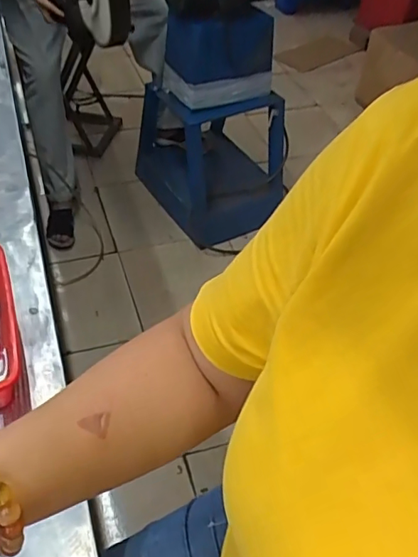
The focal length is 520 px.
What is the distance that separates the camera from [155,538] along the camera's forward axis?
510 mm

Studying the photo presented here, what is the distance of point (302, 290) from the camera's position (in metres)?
0.236

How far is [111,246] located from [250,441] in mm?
1667

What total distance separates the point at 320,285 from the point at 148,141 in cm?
193.2

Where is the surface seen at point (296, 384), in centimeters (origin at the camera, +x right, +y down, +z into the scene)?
(4.0, 4.8, 23.8)

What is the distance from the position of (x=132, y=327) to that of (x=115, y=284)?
0.162 metres

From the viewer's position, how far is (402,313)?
215 mm

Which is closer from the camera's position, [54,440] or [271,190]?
[54,440]

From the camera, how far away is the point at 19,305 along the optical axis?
25.36 inches

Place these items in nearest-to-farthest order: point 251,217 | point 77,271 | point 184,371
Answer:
point 184,371 < point 77,271 < point 251,217

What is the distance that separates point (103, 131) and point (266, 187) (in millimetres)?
925

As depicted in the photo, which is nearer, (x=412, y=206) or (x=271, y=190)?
(x=412, y=206)

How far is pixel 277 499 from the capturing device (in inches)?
9.20

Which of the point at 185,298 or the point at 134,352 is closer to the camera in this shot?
the point at 134,352

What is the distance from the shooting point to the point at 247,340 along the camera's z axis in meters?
0.302

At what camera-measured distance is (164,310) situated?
1.761 meters

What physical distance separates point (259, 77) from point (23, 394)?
1.429 m

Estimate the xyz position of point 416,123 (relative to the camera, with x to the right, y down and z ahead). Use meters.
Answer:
(0.085, -0.063, 0.218)

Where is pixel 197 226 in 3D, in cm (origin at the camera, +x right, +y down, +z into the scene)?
(-3.9, -18.3, 185.2)

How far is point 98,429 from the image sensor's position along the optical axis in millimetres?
298

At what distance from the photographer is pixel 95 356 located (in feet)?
5.163

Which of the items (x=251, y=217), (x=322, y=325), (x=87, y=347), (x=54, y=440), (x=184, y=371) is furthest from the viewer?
(x=251, y=217)
